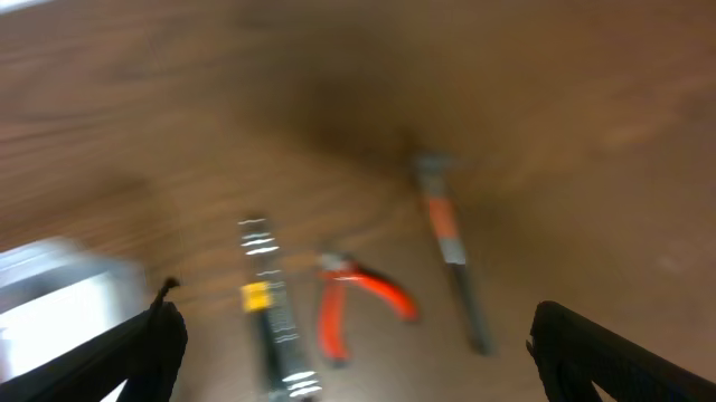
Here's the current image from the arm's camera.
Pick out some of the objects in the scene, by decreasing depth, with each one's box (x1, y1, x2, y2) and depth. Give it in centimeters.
- hammer: [414, 153, 496, 355]; 34.9 cm
- red pliers: [318, 251, 418, 366]; 32.6 cm

